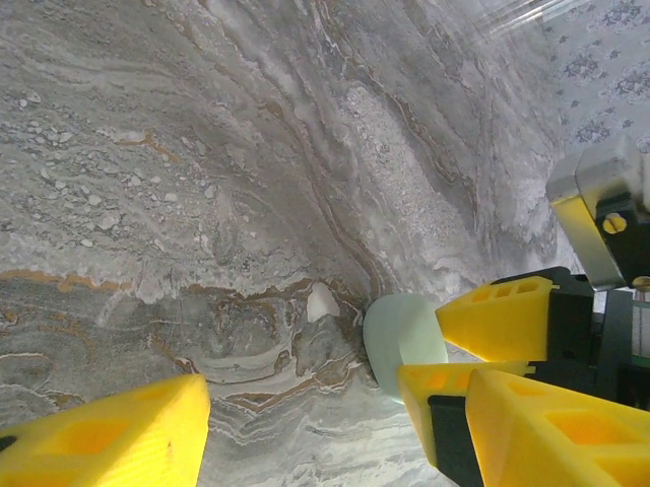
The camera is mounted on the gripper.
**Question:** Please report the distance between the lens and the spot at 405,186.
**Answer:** roughly 25.5 centimeters

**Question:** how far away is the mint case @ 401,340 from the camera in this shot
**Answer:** roughly 19.4 centimeters

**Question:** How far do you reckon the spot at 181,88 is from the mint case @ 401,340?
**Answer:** roughly 14.6 centimeters

